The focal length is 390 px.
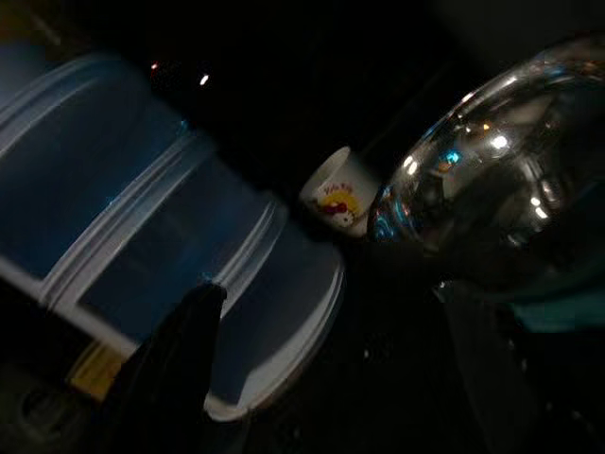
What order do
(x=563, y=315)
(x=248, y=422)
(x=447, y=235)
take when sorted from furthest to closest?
(x=248, y=422) > (x=447, y=235) > (x=563, y=315)

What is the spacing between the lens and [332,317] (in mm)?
364

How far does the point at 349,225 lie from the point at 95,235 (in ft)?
0.835

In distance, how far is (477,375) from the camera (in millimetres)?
87

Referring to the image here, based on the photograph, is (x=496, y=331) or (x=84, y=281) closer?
(x=496, y=331)

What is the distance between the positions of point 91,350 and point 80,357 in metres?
0.031

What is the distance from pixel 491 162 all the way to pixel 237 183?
0.260 metres

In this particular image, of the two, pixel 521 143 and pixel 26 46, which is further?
pixel 26 46

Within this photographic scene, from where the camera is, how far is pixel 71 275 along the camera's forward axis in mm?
302

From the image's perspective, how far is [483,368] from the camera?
0.085 meters

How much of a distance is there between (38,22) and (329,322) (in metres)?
0.385

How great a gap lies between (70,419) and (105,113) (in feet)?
1.251

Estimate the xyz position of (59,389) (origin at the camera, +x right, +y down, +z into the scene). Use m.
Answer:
(-0.315, 0.208, 0.492)

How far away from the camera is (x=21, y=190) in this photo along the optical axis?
0.298 m

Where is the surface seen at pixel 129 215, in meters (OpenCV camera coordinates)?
(-0.138, -0.009, 0.301)

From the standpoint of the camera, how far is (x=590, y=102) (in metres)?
0.206

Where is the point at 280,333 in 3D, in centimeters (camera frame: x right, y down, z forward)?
(-2.5, 10.6, 38.3)

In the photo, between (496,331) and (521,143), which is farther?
(521,143)

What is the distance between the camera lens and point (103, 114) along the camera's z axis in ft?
1.101

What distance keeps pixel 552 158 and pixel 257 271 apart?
228 millimetres

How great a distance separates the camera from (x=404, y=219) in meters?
0.243

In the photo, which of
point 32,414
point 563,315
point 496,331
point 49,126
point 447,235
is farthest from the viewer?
point 32,414

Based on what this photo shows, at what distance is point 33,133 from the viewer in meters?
0.284
